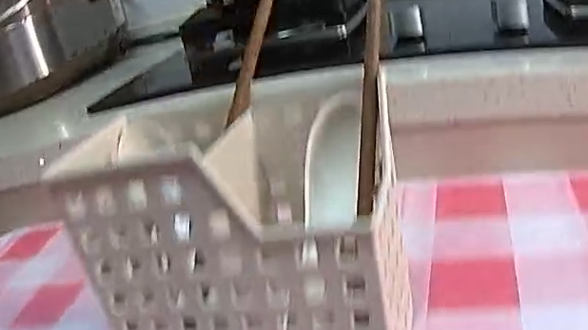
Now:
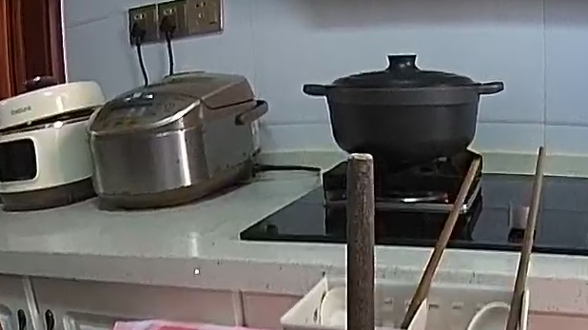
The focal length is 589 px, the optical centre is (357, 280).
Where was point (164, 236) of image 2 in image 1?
[20, 135]
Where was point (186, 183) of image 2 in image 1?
[42, 74]
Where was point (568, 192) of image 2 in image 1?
[470, 3]
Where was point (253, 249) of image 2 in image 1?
[100, 121]
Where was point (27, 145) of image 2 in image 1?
out of view
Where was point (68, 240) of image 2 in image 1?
out of view
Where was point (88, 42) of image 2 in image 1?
out of view
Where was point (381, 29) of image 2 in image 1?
out of view
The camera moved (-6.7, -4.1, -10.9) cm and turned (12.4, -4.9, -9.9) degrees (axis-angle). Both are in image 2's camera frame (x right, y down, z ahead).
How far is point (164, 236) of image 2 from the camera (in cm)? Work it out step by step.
Same point in image 1: (20, 135)
Lens distortion: too large to triangulate
Depth ≈ 78.4 cm
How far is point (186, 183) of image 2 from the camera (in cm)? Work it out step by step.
Same point in image 1: (42, 74)
Lens distortion: too large to triangulate
Depth ≈ 94.1 cm
